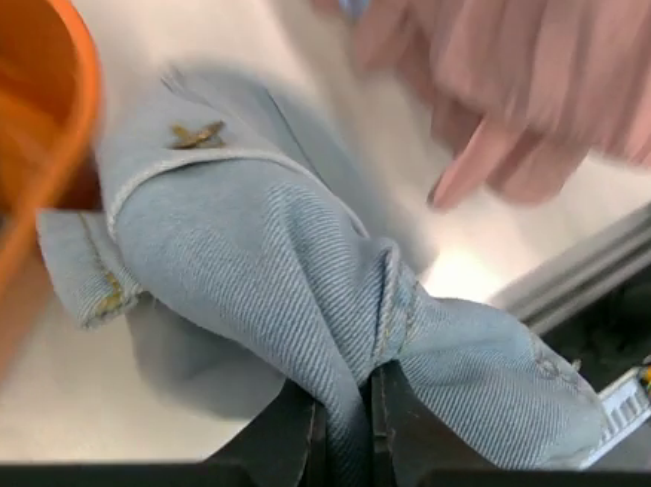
direct distance the surface at (x=568, y=45)–the skirt near (x=259, y=256)	0.231 m.
direct distance the surface at (x=31, y=458)–the surface at (x=620, y=238)	0.532 m.
direct distance the surface at (x=262, y=438)–the surface at (x=23, y=63)	0.361 m.
direct distance the surface at (x=538, y=328)–the surface at (x=412, y=107)	0.227 m.
measured depth of the skirt near (x=259, y=256)	0.138 m.
estimated depth of the surface at (x=412, y=107)	0.527 m.
